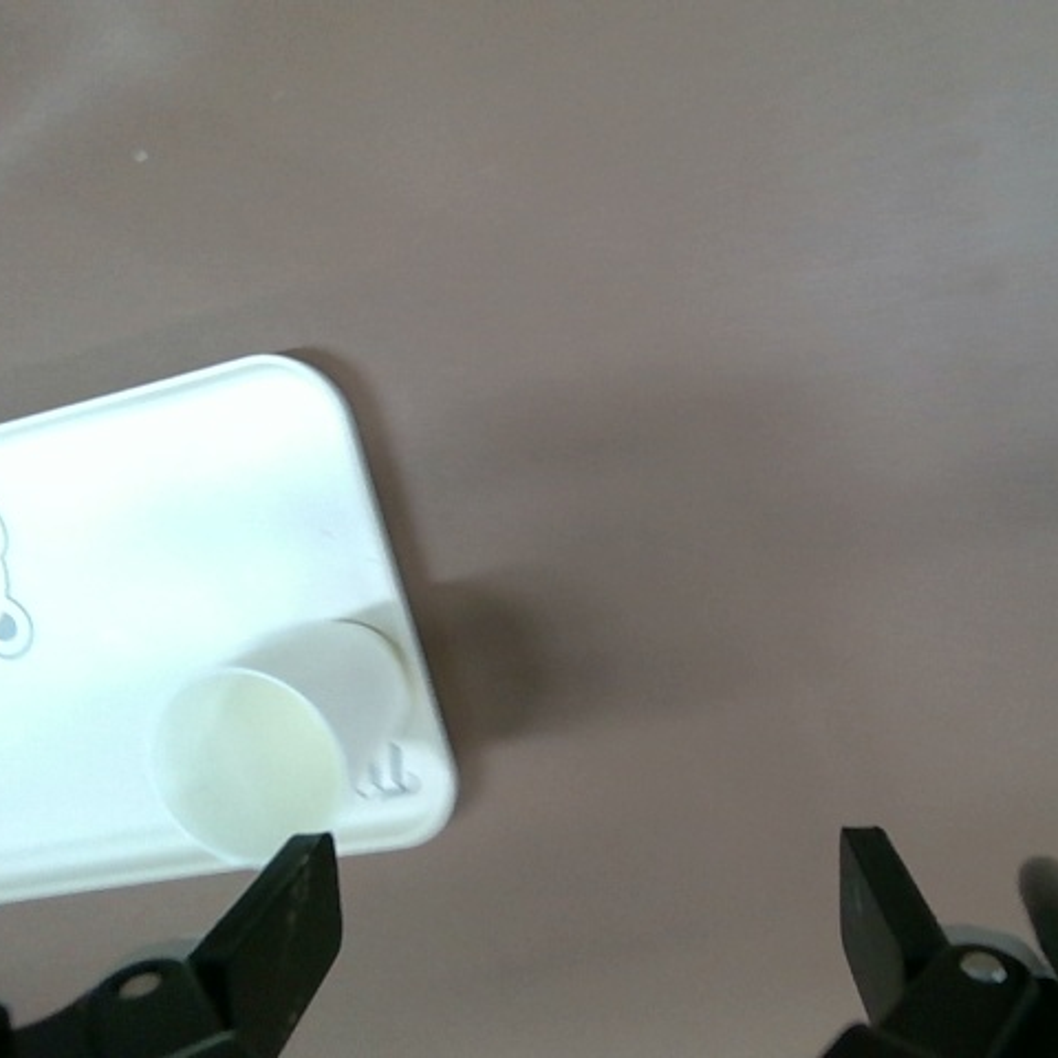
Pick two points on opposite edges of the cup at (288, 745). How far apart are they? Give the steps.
Actual span ≈ 7.1 cm
Edges: (242, 656), (330, 827)
Span in the image = √((330 - 242)² + (827 - 656)²) = 192 px
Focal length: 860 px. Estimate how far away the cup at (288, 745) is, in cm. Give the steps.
Depth = focal length · actual span / span in the image = 860 · 7.1 / 192 = 31.8 cm
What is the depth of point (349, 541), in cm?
35.2
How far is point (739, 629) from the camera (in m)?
0.343
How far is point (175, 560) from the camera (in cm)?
36.7
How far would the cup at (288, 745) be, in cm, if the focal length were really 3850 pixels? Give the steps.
Depth = focal length · actual span / span in the image = 3850 · 7.1 / 192 = 142.4 cm
